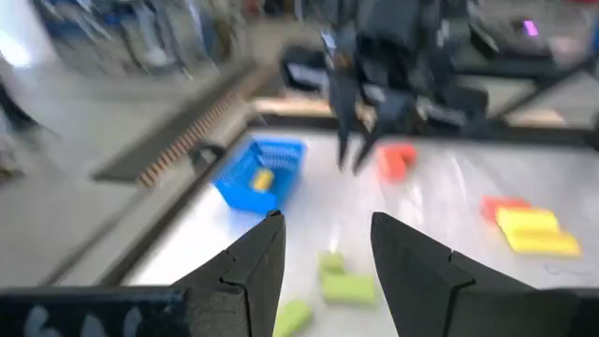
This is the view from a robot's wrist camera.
If this photo were printed on clear film and viewed from the back, would the light green block at pixel (331,263) be on the right or left of the yellow block at pixel (529,242)?
Options: left | right
=> right
To bring the light green block at pixel (331,263) into the middle of the view after focusing on the yellow block at pixel (529,242), should I tell the operator to pan left or right?
Options: left | right
=> left
